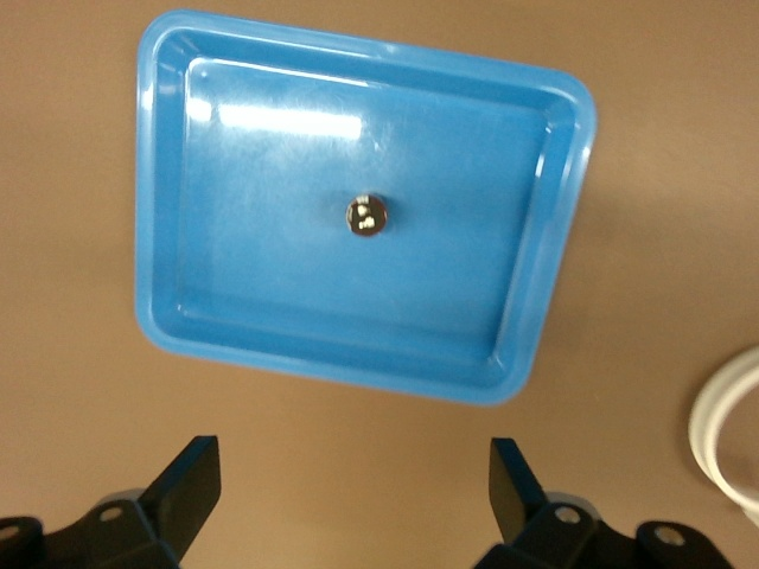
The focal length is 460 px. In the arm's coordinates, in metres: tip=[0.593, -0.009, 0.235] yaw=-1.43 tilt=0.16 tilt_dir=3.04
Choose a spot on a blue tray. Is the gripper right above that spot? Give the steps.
Blue tray: pixel (178, 333)
Spot straight below the gripper: (381, 294)
Error right in the image: about -0.174 m
Error up in the image: about -0.028 m
Image right, in the arm's axes = (cos(yaw), sin(yaw)) = (cos(-1.43), sin(-1.43)) = (0.140, -0.990)
Image up, in the arm's axes = (-sin(yaw), cos(yaw)) = (0.990, 0.140)
Move = error right * image right + error up * image up = -0.174 * (0.140, -0.990) + (-0.028) * (0.990, 0.140) = (-0.052, 0.168) m
Target = tip + move = (0.593, -0.009) + (-0.052, 0.168) = (0.541, 0.159) m
Distance to move = sqrt((-0.052)^2 + 0.168^2) = 0.176 m
Lined up (within 0.02 m)? 0.176 >= 0.02, so no
